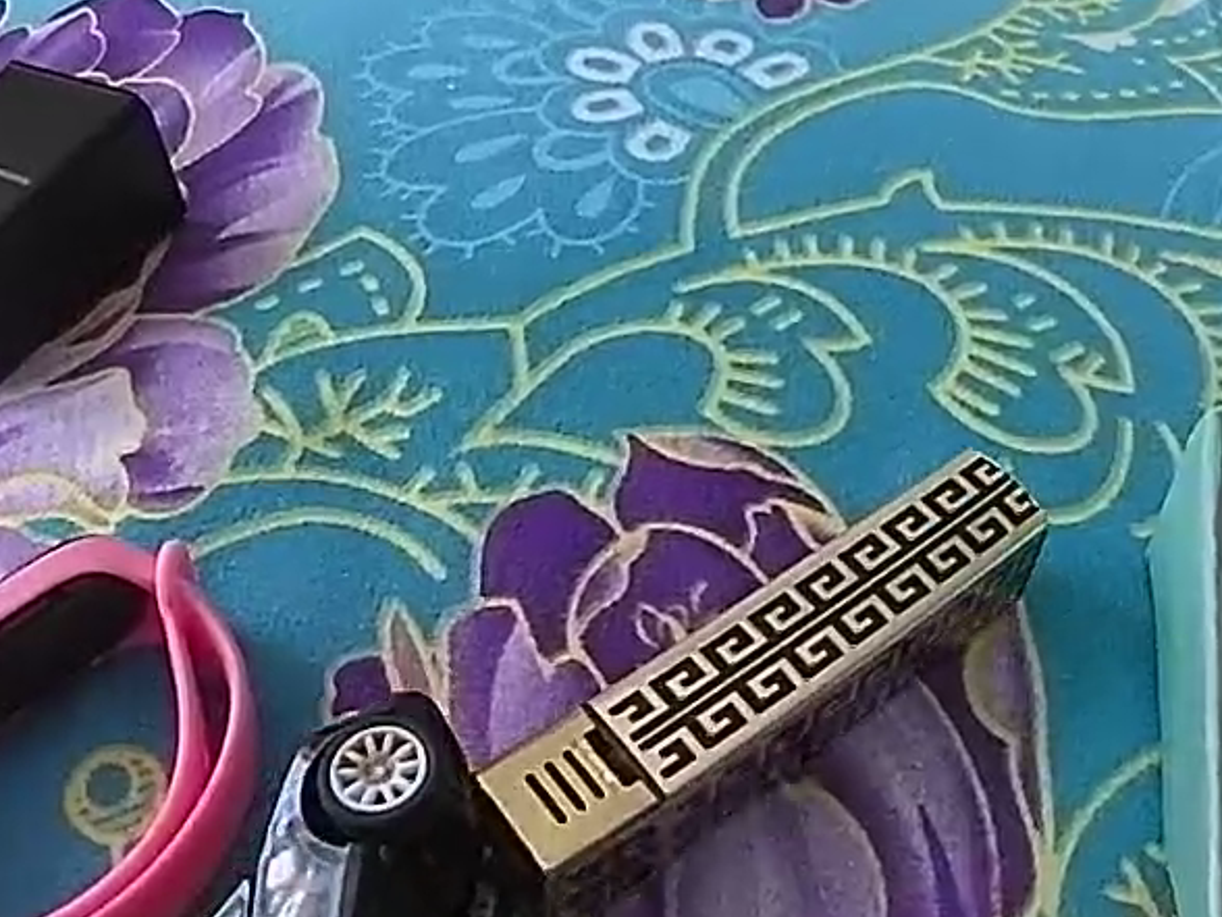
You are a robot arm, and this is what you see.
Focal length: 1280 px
How wide is the gold patterned lighter at (715, 718) where the fingers would close on it? -> 0.020 m
Please estimate how far the floral cloth at (647, 194) lies from the gold patterned lighter at (715, 718). -> 0.108 m
